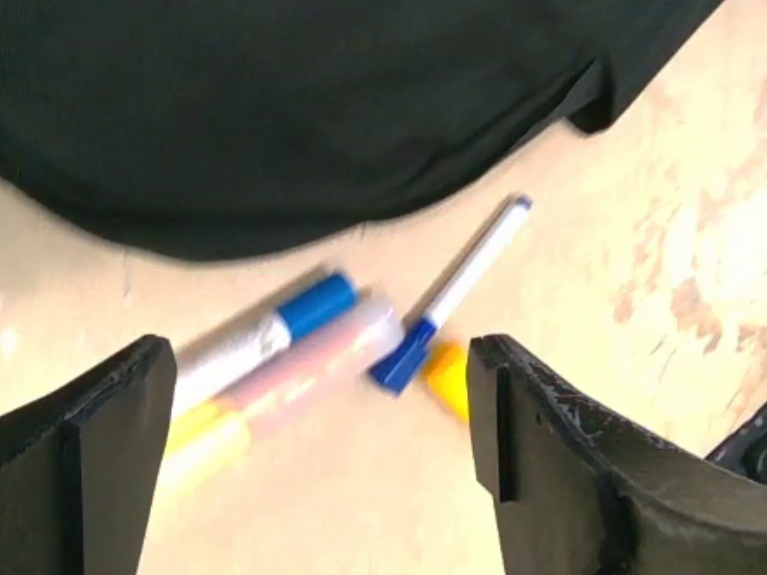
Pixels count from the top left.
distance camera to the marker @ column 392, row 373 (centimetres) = 29.7
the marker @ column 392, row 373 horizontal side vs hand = right
